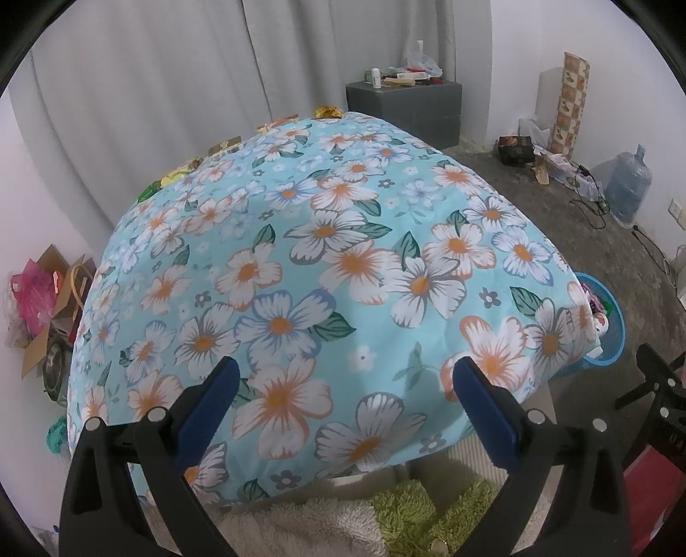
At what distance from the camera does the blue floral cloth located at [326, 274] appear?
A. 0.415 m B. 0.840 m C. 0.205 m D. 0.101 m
C
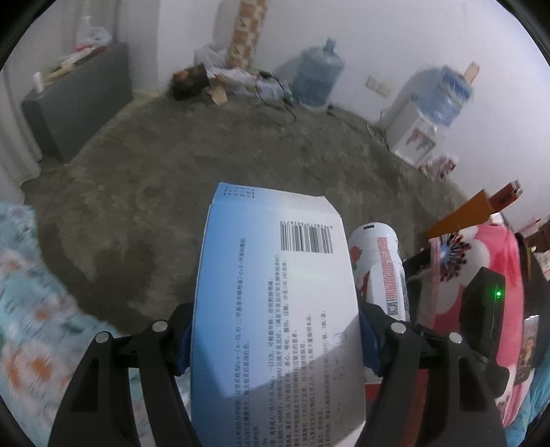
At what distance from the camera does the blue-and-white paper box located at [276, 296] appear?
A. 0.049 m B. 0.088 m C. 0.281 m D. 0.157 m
B
